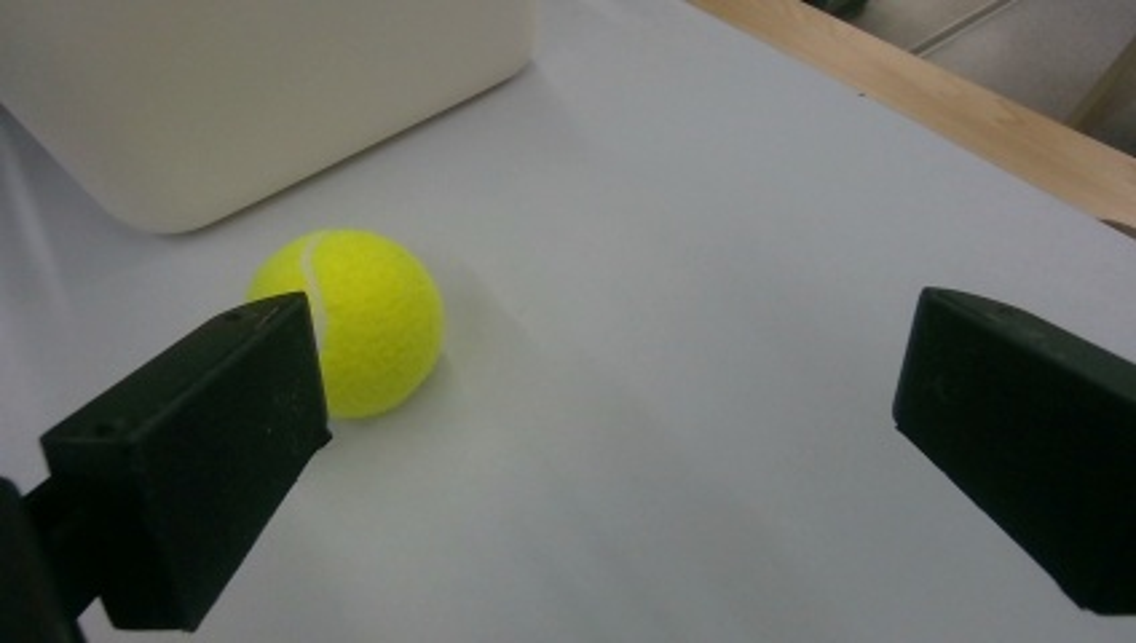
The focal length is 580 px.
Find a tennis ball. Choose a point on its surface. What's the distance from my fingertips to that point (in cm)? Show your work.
Where the fingertips would meet: pixel (613, 355), depth: about 11.2 cm
Tennis ball: pixel (368, 288), depth: about 18.3 cm
Forward = object depth - fingertip depth = 18.3 - 11.2 = 7.1 cm
Right of the fingertips: about -7.1 cm
Down from the fingertips: about -1.7 cm
Total distance = sqrt(forward^2 + right^2 + down^2) = sqrt(7.1^2 + (-7.1)^2 + (-1.7)^2) = 10.2 cm
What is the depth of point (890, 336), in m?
0.241
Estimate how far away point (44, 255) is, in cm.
27.3
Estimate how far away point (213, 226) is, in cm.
28.2
